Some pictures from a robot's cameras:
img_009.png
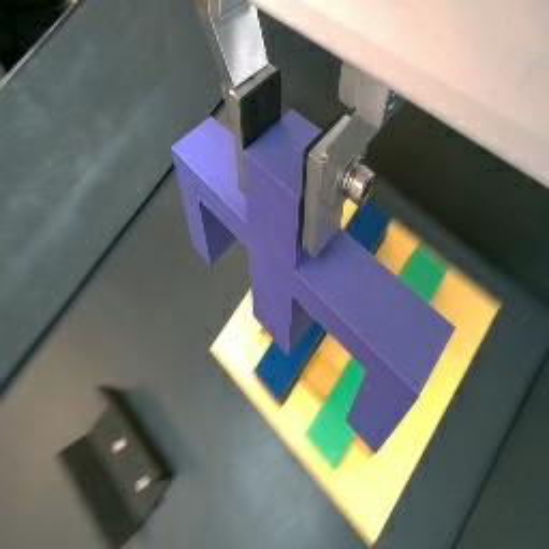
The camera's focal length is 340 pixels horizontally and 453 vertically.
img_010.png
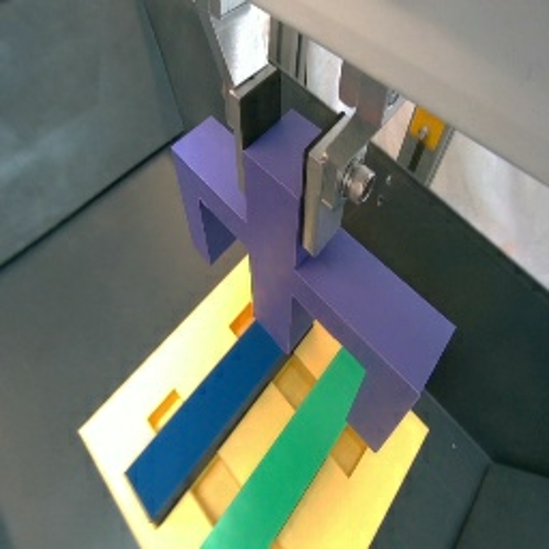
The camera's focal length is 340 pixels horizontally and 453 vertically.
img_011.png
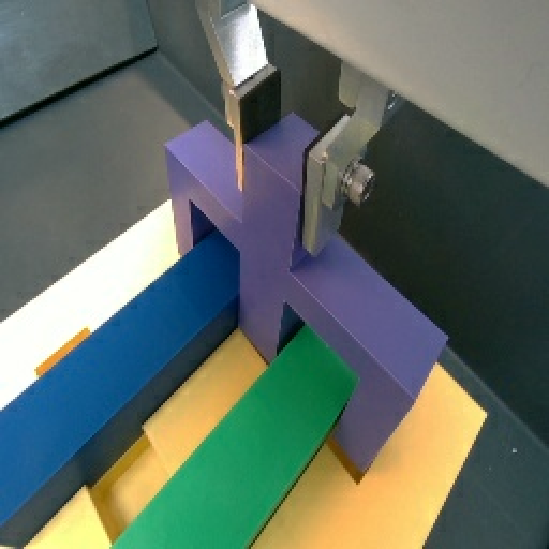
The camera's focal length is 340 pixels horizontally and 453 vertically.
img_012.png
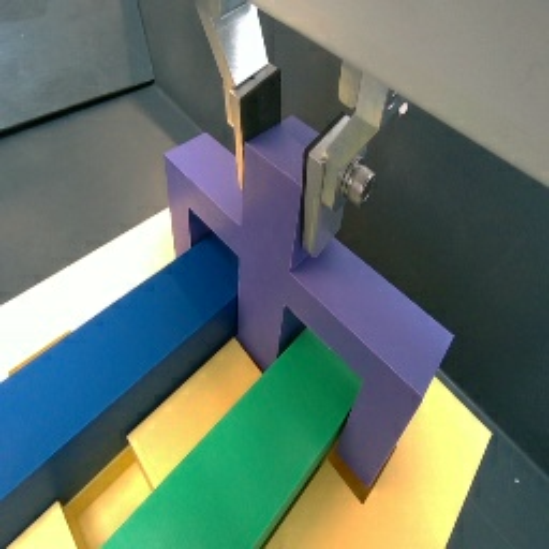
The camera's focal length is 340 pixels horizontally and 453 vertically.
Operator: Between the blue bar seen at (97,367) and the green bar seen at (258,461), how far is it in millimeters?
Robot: About 79 mm
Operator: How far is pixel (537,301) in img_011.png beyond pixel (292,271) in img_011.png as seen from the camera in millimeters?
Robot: About 76 mm
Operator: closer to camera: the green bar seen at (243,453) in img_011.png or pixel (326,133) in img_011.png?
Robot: Pixel (326,133) in img_011.png
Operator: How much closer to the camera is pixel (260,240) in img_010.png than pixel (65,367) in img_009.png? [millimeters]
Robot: 320 mm
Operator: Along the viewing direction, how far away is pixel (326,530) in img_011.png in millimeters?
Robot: About 165 mm
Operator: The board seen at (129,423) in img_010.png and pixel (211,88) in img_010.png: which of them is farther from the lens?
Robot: Pixel (211,88) in img_010.png
